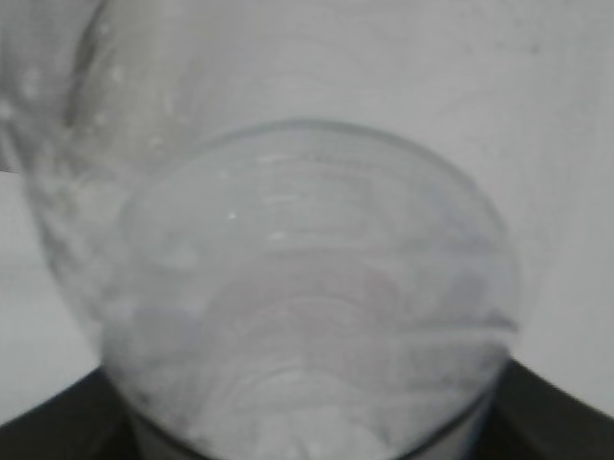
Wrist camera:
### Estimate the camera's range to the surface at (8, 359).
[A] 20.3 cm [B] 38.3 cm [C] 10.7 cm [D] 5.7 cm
[B]

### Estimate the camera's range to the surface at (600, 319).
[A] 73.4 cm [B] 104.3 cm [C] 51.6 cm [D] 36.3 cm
[D]

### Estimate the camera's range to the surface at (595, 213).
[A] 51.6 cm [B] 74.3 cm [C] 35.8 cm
[C]

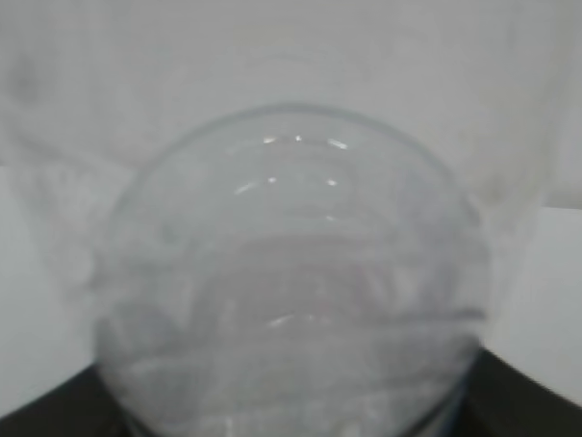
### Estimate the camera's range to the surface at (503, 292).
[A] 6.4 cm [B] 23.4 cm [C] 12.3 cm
[B]

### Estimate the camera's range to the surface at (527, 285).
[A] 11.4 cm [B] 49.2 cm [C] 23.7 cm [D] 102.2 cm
[C]

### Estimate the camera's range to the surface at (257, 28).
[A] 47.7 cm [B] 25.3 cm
[B]

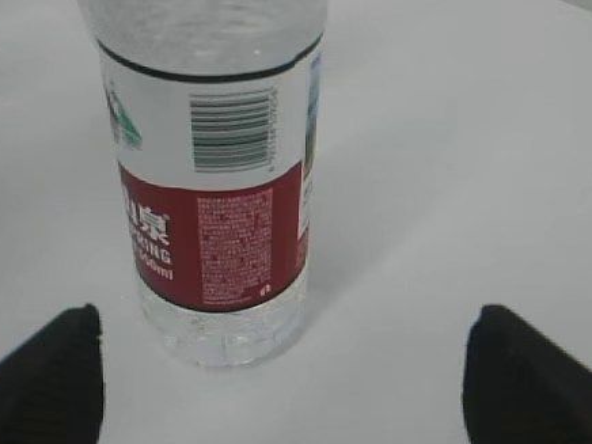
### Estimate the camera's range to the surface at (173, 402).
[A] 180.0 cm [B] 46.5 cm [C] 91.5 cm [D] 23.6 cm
[D]

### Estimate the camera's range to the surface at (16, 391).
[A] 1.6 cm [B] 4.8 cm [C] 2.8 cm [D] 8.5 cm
[D]

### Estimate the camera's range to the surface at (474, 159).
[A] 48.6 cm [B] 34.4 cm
[B]

